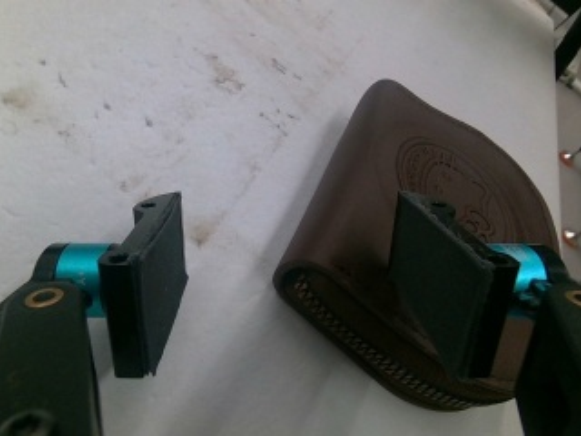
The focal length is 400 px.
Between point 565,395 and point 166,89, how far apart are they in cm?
13.7

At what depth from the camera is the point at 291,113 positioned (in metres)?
0.164

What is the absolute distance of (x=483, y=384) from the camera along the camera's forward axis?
0.096 meters

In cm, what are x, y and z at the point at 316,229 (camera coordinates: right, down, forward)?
(0.7, 0.3, 11.2)

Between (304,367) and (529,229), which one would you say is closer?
(304,367)

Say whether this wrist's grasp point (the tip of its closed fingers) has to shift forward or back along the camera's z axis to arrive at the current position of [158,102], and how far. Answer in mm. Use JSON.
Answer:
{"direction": "forward", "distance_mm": 21}

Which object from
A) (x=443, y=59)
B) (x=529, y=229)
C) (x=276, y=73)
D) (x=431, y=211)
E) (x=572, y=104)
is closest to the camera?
(x=431, y=211)

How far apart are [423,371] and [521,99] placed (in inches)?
9.65

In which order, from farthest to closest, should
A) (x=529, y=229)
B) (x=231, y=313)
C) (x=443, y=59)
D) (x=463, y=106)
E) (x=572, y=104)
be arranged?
(x=572, y=104) → (x=443, y=59) → (x=463, y=106) → (x=529, y=229) → (x=231, y=313)

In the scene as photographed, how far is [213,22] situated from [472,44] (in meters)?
0.209

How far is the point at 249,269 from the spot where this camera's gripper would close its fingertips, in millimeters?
15

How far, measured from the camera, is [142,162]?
0.120 meters

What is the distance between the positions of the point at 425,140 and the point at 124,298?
0.122m

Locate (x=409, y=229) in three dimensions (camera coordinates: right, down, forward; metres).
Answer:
(0.027, 0.003, 0.094)

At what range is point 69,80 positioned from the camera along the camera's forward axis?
12.3cm

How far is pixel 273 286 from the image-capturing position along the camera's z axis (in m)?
0.120

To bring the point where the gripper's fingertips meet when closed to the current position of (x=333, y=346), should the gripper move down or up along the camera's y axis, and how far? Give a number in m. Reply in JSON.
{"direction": "down", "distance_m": 0.031}

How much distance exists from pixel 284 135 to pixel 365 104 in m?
0.033

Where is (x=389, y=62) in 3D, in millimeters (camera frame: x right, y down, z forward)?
(55, -87, 225)

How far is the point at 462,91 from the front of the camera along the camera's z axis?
247 mm

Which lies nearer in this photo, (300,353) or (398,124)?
(300,353)

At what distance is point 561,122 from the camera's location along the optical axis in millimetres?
2180

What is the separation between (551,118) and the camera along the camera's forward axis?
11.33 inches

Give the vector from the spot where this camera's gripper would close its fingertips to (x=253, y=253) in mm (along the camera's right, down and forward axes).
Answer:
(-11, 4, 8)

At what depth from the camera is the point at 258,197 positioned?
0.135 metres

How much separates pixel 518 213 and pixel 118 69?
0.503 ft

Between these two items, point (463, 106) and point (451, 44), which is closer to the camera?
point (463, 106)
